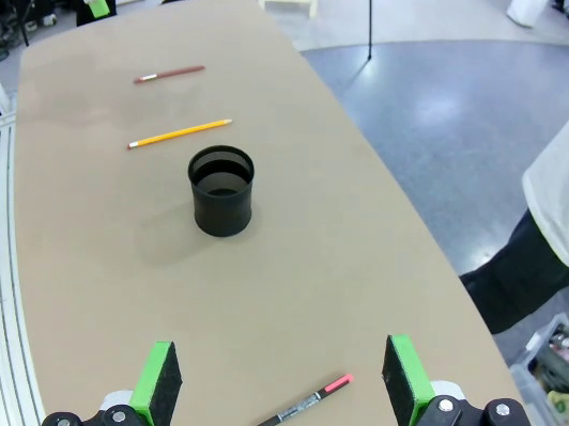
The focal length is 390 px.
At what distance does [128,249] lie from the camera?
508 mm

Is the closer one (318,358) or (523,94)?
(318,358)

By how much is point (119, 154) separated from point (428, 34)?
297.2 cm

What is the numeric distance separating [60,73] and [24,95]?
3.64 inches

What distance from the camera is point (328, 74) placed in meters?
2.30

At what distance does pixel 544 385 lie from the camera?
126.0cm

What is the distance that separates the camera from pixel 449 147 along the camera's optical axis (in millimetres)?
2079

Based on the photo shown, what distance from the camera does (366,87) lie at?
2.27 metres

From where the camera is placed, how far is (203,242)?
0.53m

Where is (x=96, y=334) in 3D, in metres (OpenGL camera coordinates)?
(-0.239, -0.152, -0.437)

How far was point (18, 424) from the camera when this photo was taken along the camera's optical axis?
0.45 metres

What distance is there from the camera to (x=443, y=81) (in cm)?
244.7

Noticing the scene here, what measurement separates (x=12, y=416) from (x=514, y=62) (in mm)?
3864

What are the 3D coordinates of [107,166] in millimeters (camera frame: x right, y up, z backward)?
(-284, 79, -579)

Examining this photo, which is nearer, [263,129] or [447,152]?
[263,129]

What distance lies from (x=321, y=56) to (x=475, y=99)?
110.0cm
